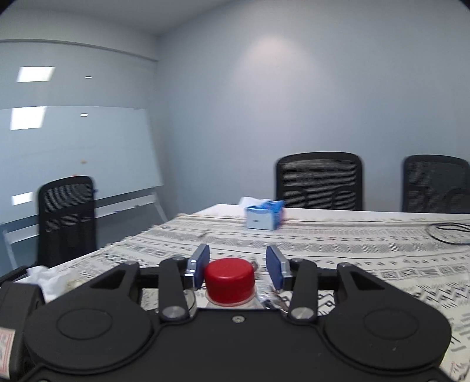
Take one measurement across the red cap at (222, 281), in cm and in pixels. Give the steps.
Actual span ≈ 2.6 cm
Endpoints: (205, 283), (254, 279)
Span in pixels = √((254 - 205)² + (283 - 279)²) = 49 px
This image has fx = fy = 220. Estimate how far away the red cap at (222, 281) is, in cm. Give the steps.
Distance = focal length × actual span / span in pixels = 220 × 2.6 / 49 = 11.7 cm
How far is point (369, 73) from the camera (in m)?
1.237
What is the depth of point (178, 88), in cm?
210.1
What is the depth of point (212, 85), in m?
1.905
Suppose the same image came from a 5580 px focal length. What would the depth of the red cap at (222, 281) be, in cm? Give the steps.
Distance = focal length × actual span / span in pixels = 5580 × 2.6 / 49 = 296.1 cm
